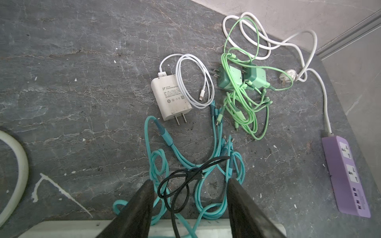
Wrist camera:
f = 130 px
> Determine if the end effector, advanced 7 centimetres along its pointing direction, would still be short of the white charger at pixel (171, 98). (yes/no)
yes
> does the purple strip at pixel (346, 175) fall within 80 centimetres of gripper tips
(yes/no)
yes
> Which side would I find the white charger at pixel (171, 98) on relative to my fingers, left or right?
left
